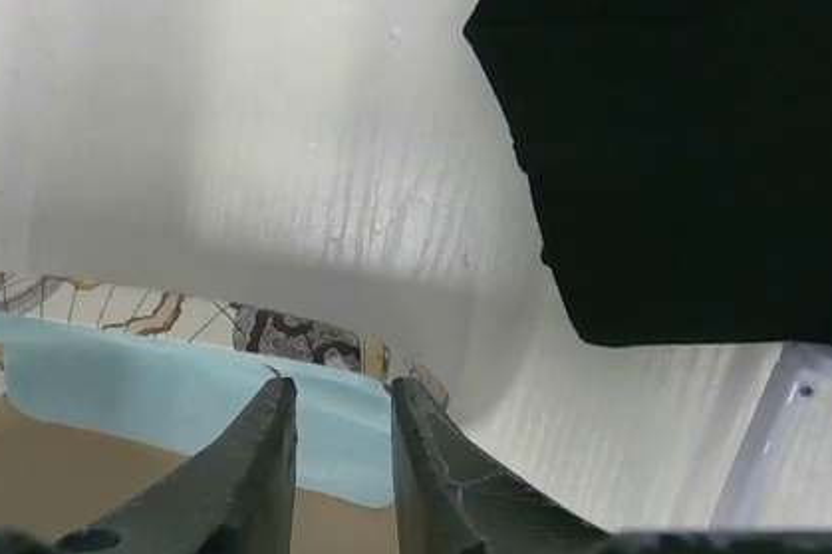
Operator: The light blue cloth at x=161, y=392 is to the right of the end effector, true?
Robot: No.
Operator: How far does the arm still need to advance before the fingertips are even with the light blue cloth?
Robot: 0.042 m.
